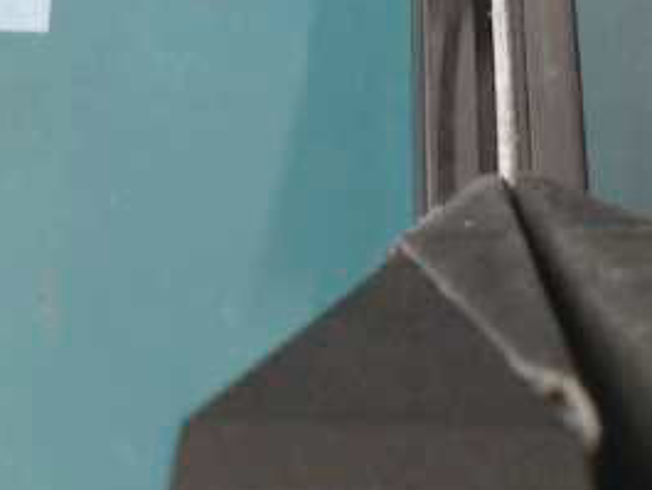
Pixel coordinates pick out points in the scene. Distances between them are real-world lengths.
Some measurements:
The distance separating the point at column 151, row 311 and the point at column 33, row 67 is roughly 44 mm.
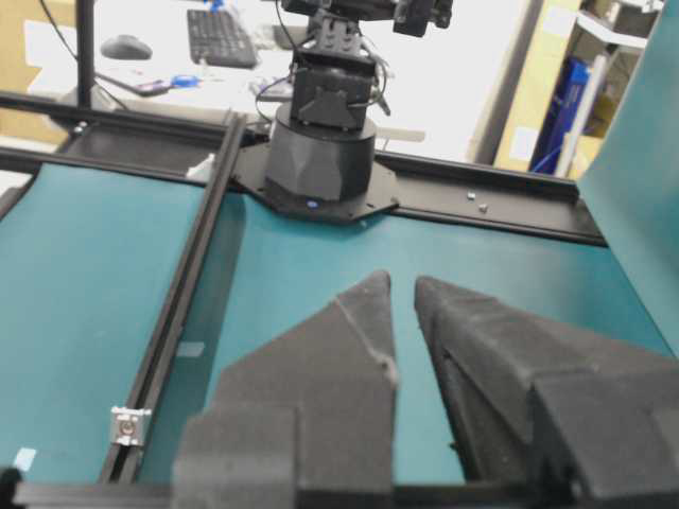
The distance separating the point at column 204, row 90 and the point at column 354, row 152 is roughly 501 mm.
